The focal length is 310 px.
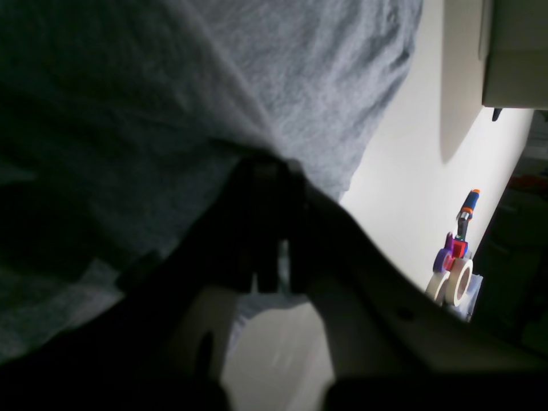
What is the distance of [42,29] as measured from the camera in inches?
3.92

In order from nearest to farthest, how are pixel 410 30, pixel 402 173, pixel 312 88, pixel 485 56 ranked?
pixel 312 88, pixel 410 30, pixel 402 173, pixel 485 56

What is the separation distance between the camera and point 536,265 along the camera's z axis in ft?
10.235

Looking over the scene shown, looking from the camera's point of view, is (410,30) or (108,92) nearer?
(108,92)

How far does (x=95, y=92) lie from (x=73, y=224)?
5.1cm

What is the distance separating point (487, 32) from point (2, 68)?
64.9 cm

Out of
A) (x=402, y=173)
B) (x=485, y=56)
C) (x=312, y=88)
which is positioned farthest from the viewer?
(x=485, y=56)

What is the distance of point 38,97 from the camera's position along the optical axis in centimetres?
10.6

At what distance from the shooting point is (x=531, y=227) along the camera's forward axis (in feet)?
10.595

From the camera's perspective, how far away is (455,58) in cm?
42.4

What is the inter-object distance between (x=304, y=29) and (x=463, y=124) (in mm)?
496

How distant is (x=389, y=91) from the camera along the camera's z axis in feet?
0.887

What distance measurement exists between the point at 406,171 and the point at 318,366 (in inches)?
10.35

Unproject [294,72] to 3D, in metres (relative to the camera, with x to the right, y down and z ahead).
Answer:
(0.012, -0.079, 0.186)

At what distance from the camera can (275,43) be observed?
0.171 m

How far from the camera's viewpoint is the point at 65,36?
0.340 ft

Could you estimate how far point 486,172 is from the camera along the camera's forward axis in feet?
2.875

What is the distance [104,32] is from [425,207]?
516mm

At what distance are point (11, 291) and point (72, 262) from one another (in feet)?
0.068

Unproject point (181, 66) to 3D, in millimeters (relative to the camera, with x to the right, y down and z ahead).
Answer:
(-38, -57, 129)

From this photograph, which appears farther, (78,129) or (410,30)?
(410,30)

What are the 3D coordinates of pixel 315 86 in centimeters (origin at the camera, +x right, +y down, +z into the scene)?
(2.7, -7.7, 20.2)

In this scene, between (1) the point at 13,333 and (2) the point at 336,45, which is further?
(2) the point at 336,45
